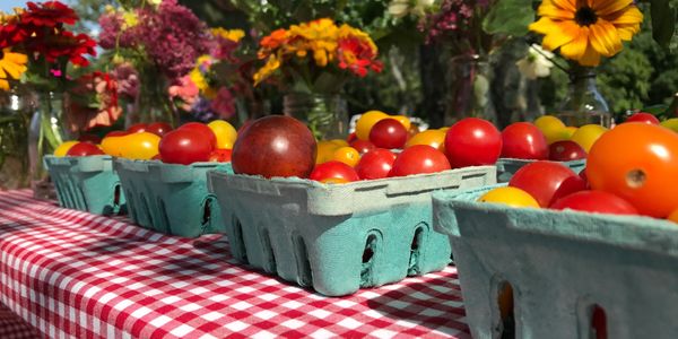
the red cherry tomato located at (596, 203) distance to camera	379 millimetres
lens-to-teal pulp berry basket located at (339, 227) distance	477 millimetres
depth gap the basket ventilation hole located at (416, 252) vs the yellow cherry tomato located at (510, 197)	119 millimetres
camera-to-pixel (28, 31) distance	775 millimetres
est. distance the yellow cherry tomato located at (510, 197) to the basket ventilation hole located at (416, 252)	128 millimetres
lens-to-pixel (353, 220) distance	479 millimetres
